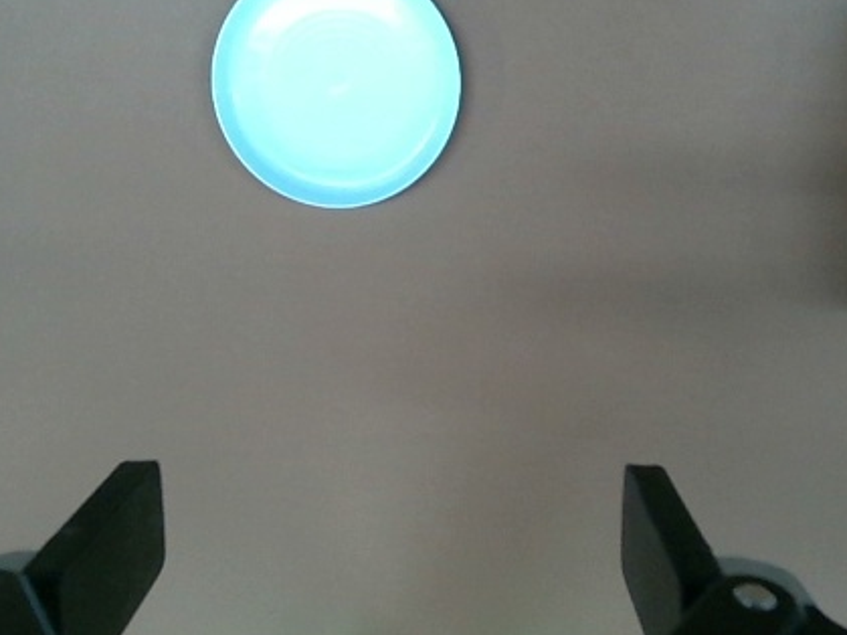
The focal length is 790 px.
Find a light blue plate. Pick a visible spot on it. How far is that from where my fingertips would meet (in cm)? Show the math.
Where the fingertips would meet: at (392, 509), depth ~ 16.4 cm
Light blue plate: at (338, 73), depth ~ 59.1 cm
Forward = object depth - fingertip depth = 59.1 - 16.4 = 42.7 cm
Right of the fingertips ~ -6.7 cm
Down from the fingertips ~ -16.7 cm
Straight-line distance = sqrt(forward**2 + right**2 + down**2) = sqrt(42.7**2 + (-6.7)**2 + (-16.7)**2) = 46.3 cm
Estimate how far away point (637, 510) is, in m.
0.141
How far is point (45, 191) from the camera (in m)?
0.625
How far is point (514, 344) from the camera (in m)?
0.631
